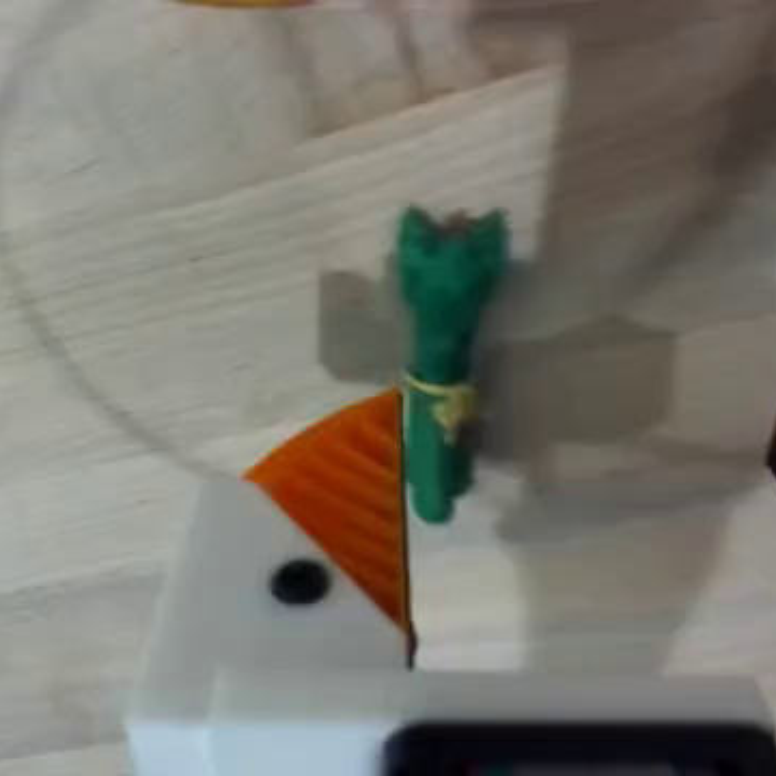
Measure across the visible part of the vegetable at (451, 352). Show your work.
True span ≈ 9.8 cm
Opposite edges: (451, 216), (451, 514)
Apparent span = 514 - 216 = 298 px
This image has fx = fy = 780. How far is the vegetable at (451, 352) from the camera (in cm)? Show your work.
Distance = focal length * true span / apparent span = 780 * 9.8 / 298 = 25.7 cm
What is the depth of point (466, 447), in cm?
27.3
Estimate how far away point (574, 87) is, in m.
0.234
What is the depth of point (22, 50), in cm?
24.4
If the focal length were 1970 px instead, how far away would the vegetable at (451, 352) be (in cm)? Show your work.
Distance = focal length * true span / apparent span = 1970 * 9.8 / 298 = 64.8 cm
